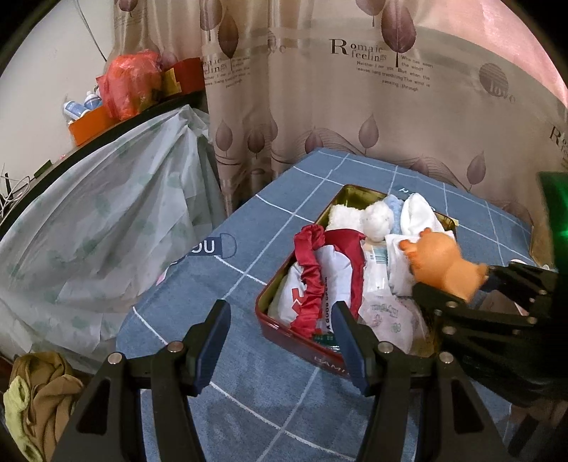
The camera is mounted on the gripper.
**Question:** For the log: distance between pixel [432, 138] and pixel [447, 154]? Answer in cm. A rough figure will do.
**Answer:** 5 centimetres

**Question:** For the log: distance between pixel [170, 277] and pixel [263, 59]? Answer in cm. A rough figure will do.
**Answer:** 58 centimetres

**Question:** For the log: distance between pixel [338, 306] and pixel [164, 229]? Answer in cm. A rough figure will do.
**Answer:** 62 centimetres

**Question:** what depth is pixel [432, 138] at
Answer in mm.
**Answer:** 353 millimetres

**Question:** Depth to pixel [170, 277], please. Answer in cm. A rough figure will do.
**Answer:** 25 centimetres

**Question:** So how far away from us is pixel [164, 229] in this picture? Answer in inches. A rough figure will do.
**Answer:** 23 inches

